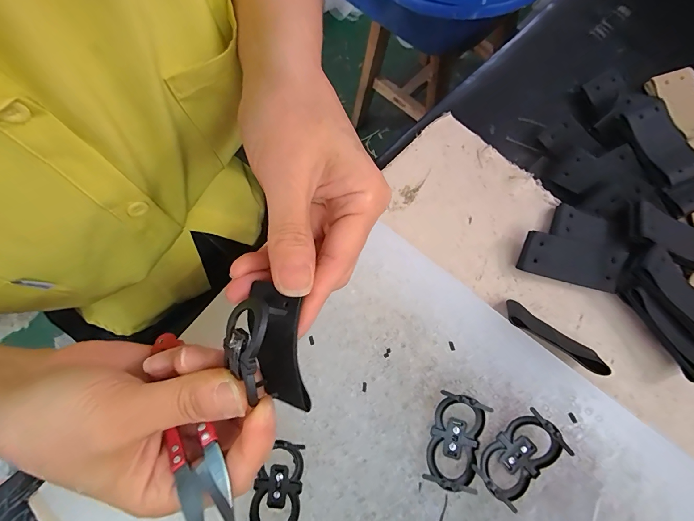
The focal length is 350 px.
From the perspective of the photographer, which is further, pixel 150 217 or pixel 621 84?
pixel 621 84

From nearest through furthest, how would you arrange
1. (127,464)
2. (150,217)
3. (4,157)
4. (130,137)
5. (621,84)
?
(127,464)
(4,157)
(130,137)
(150,217)
(621,84)

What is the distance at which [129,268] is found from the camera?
0.255 metres

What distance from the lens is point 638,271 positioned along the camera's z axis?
0.704 feet

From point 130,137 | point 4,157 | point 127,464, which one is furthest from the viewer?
point 130,137

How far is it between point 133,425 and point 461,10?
0.466 meters

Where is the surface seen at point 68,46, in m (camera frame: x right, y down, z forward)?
(-0.128, -0.099, 0.163)

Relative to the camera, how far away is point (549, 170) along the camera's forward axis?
26.6cm

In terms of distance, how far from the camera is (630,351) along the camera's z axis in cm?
22.4

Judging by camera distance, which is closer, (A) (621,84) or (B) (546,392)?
(B) (546,392)

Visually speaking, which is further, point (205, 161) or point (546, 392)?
point (205, 161)

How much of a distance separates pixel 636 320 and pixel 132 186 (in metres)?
0.327

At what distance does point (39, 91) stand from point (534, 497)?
31.9cm

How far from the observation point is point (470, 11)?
1.253 ft

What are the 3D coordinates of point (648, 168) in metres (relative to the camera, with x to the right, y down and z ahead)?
(0.207, -0.063, 0.242)

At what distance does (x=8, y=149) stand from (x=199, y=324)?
129 mm

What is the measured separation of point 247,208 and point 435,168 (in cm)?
18.1

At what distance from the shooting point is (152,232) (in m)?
0.247

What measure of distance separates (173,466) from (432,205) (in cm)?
21.6

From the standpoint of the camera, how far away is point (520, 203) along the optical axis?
0.254 m

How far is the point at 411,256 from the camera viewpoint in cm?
22.7

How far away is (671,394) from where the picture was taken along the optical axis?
0.217m

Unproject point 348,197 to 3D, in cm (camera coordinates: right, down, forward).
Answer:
(0.1, -2.8, 16.0)
